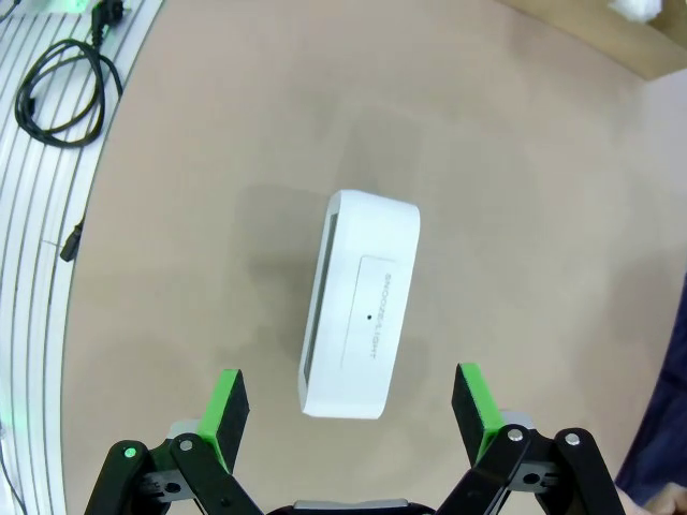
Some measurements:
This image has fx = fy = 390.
what depth is the spot at (128, 396) at
(in m)
0.269
Which object lies further away from the lens, the spot at (442, 457) or the spot at (33, 452)?
spot at (33, 452)
which one closer to camera, the spot at (16, 349) or the spot at (631, 40)?
spot at (631, 40)
